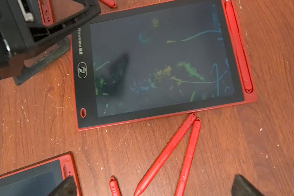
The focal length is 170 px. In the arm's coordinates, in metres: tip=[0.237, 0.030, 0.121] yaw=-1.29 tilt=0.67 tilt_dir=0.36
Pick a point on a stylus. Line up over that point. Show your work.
Stylus: at (237, 46)
Going straight down, the gripper lands at: (163, 155)
Offset right in the image ≈ 0.095 m
Offset up in the image ≈ 0.127 m
Image right, in the arm's axes = (cos(yaw), sin(yaw)) = (cos(-1.29), sin(-1.29)) = (0.277, -0.961)
Image up, in the arm's axes = (-sin(yaw), cos(yaw)) = (0.961, 0.277)
Move = offset right × image right + offset up × image up = 0.095 × (0.277, -0.961) + 0.127 × (0.961, 0.277) = (0.148, -0.056) m
Target = tip + move = (0.237, 0.030) + (0.148, -0.056) = (0.385, -0.026) m
Distance to move = √(0.148² + (-0.056)²) = 0.158 m
Already lined up (within 0.02 m)? 0.158 ≥ 0.02, so no
